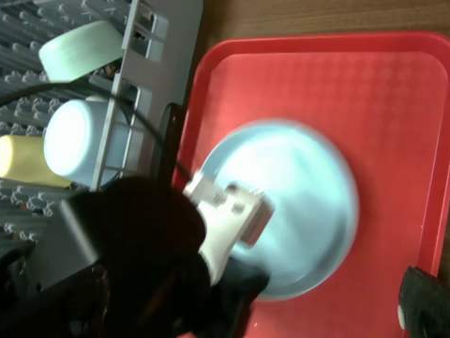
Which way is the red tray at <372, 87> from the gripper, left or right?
right
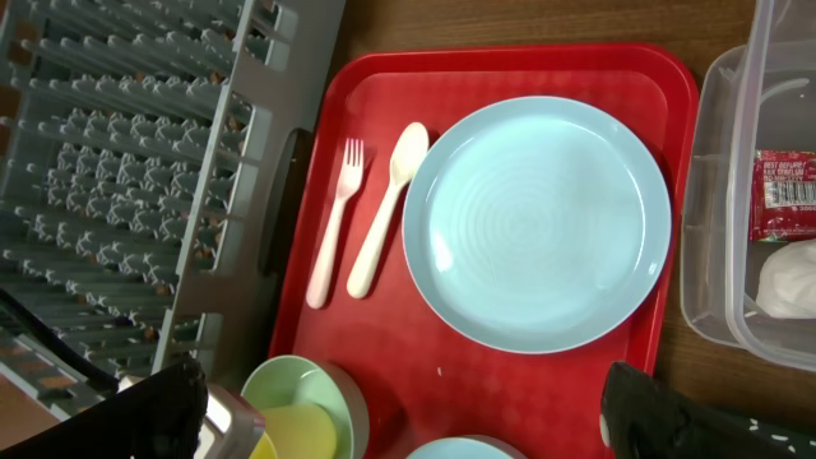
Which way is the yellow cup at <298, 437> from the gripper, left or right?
left
